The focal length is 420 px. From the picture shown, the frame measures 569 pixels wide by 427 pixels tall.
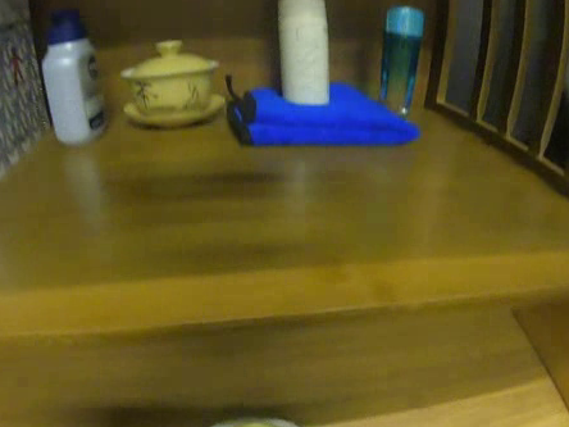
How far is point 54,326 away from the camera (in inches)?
5.52

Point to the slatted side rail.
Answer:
(531, 39)

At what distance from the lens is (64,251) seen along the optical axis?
0.600 ft

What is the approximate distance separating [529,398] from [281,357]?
0.197m

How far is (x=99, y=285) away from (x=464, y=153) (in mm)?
310

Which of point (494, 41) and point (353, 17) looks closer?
point (494, 41)

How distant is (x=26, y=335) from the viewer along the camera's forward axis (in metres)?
0.135

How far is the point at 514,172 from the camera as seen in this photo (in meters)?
0.319

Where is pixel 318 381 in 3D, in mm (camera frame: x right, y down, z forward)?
(25, 125, 255)

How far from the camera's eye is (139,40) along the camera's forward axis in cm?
38.6

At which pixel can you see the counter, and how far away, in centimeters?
[197,257], 18.3 centimeters

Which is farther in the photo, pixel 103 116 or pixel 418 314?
pixel 103 116

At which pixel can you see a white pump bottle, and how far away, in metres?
(303, 32), 0.342 metres

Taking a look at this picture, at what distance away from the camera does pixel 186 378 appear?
247 mm

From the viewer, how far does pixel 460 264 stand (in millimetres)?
191

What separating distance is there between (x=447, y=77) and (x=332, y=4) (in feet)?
0.529

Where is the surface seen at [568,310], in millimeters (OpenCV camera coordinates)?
(216, 66, 256)

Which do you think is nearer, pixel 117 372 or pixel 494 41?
pixel 117 372

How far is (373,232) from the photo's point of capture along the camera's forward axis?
8.26 inches

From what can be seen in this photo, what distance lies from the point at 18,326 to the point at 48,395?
12.8 cm
